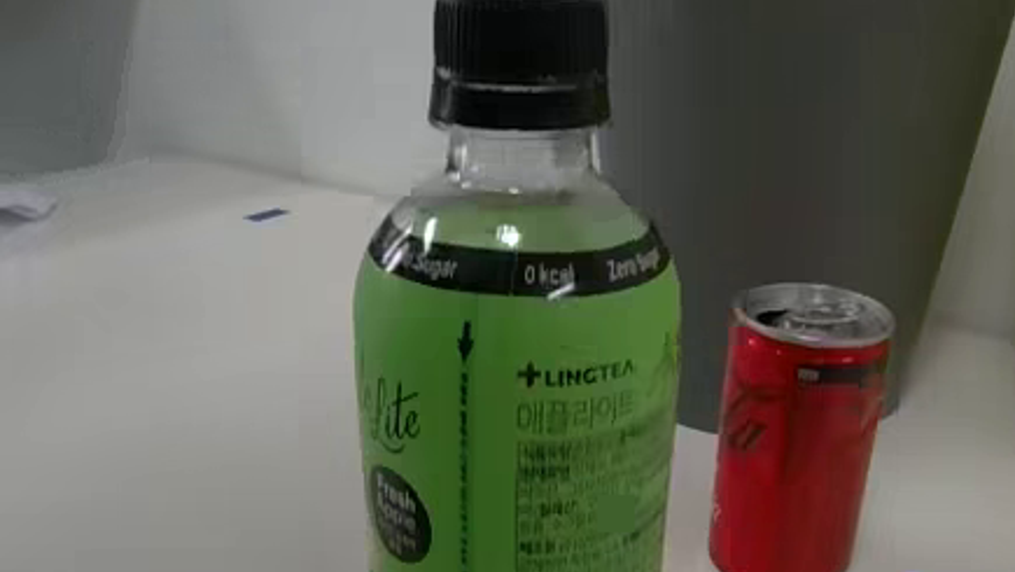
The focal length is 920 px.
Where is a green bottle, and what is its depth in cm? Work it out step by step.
Location: (521, 533)
Edges: (362, 465), (670, 465)
Apparent size = 670 − 362 = 308 px
Real size ≈ 5.9 cm
Distance = focal length × real size / apparent size = 920 × 5.9 / 308 = 17.6 cm
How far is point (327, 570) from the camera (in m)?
0.339
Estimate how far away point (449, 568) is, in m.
0.168
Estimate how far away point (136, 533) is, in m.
0.357
